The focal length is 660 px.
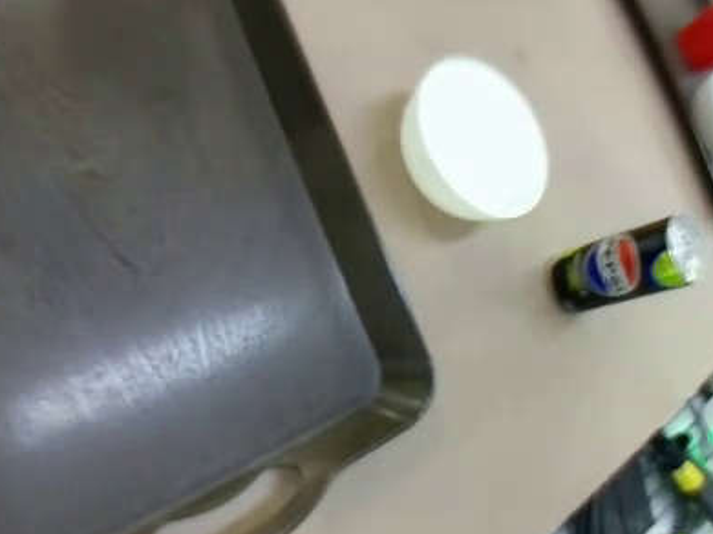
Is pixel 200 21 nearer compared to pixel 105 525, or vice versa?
pixel 105 525

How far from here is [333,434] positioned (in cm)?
36.0

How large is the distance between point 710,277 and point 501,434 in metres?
0.361

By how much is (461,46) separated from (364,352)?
270 mm

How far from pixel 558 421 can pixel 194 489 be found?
26.5cm

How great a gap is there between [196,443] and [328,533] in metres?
0.092

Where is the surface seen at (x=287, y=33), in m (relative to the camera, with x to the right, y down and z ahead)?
(-0.043, -0.141, 0.385)

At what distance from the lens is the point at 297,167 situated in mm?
397

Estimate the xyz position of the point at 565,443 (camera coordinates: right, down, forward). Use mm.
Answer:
(150, 126, 448)

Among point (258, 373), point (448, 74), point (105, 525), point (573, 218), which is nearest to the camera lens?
point (105, 525)

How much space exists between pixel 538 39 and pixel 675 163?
21.6 centimetres

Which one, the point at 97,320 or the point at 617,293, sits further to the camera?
the point at 617,293

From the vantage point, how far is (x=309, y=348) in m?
0.372

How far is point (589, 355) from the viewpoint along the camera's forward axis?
48.8 cm

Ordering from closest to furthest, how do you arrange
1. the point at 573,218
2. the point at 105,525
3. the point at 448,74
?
1. the point at 105,525
2. the point at 448,74
3. the point at 573,218

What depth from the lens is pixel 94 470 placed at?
287 mm

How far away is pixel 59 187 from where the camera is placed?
0.310m

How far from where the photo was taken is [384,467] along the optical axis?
377 mm

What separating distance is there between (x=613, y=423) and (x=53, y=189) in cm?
42.4

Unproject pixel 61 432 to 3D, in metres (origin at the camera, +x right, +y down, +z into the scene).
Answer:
(-0.139, 0.074, 0.282)

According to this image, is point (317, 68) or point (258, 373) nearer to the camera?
point (258, 373)

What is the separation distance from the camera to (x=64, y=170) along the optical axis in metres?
0.313

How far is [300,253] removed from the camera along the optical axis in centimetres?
38.4
